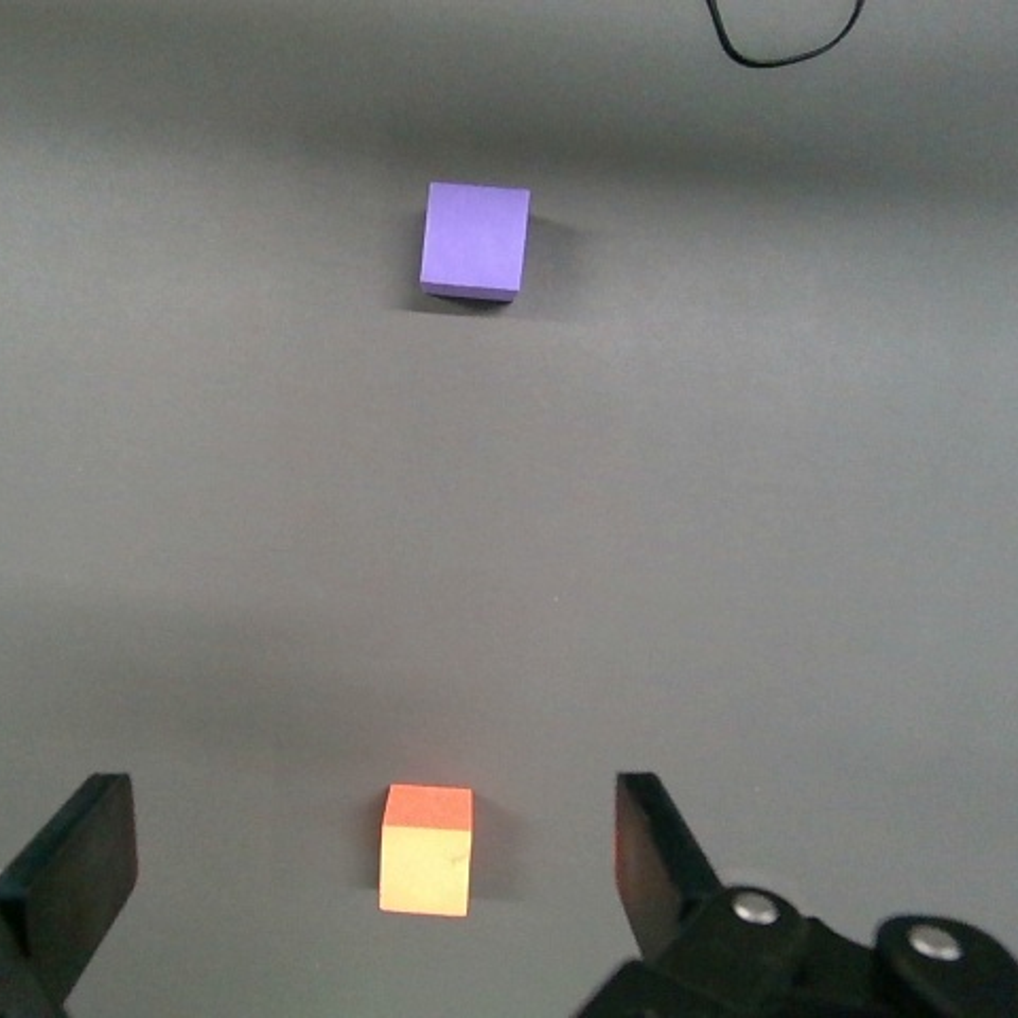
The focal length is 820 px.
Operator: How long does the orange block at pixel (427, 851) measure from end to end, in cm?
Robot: Around 8.7 centimetres
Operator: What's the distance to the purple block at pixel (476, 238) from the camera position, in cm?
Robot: Around 49.6 centimetres
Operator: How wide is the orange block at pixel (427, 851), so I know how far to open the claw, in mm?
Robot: Around 61 millimetres
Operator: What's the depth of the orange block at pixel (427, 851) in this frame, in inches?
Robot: Around 21.5 inches
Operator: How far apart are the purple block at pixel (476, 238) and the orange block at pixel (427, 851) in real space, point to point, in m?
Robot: Around 0.397 metres
